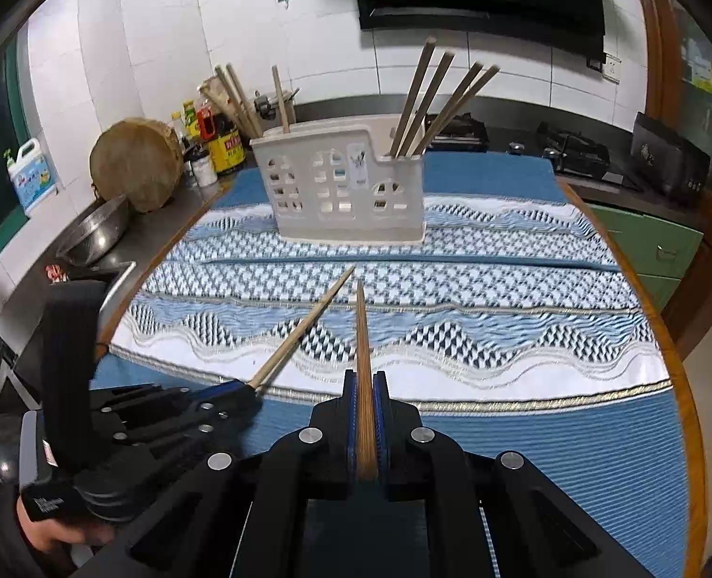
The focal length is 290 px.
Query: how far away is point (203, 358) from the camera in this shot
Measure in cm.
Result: 26.2
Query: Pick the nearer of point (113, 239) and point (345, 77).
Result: point (113, 239)
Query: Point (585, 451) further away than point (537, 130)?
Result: No.
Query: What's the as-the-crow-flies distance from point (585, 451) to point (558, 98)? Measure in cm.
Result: 119.7
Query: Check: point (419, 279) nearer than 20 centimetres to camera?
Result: No.
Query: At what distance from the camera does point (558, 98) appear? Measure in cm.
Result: 72.9
